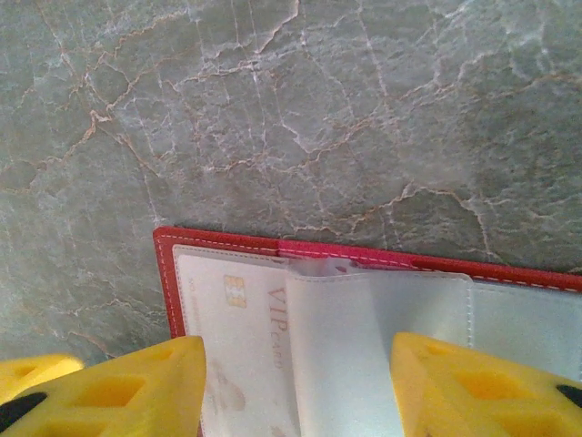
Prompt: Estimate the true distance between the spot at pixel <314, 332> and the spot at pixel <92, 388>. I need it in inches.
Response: 2.3 in

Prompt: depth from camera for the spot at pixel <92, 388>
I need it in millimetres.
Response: 69 mm

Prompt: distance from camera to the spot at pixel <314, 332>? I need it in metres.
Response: 0.107 m

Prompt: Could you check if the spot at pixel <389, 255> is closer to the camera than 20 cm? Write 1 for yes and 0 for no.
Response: 1

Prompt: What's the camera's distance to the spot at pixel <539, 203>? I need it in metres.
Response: 0.079 m

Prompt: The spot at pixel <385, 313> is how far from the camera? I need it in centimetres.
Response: 9.8 cm

